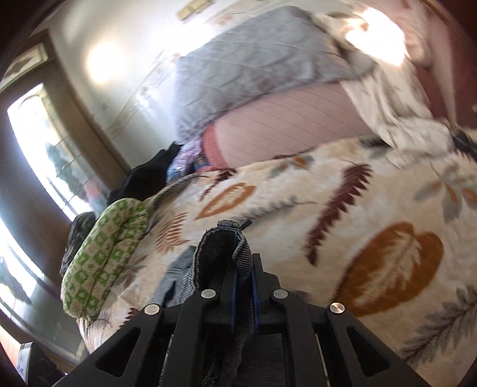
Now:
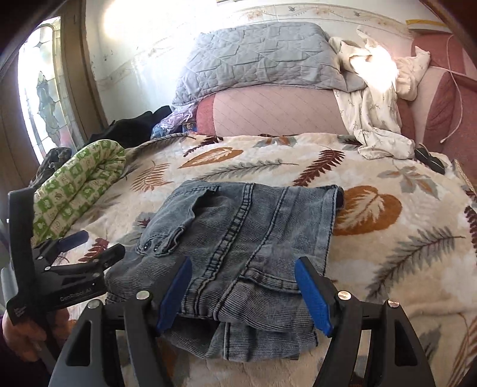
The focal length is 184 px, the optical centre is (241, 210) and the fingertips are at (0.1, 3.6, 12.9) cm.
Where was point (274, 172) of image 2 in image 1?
[287, 220]
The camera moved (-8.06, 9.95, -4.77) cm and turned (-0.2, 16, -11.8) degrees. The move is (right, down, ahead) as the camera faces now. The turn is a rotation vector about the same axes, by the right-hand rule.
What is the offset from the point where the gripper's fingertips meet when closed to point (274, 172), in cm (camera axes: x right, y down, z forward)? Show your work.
In image 1: (287, 220)
Lens distortion: small
Without the rotation = (287, 220) rotated by (0.2, -16, 11.8) degrees = (232, 223)
Parallax in y = 223 − 172 = 51 px
Pixels from centre = 223 − 210 = 13 px
Depth = (focal length × move down − pixels from centre × move ahead) / parallax = (184 × 9.95 − 13 × (-4.77)) / 51 = (1830.8 − (-62.01)) / 51 = 1892.81 / 51 = 37.1 cm
Right of the camera ≈ 6.8 cm
Down from the camera ≈ -7.9 cm
From the fingertips = (right, down, depth) − fingertips = (6.8, -7.9, 37.1) − (0.1, 3.6, 12.9) = (6.7, -11.5, 24.2) cm
Between the fingers? no
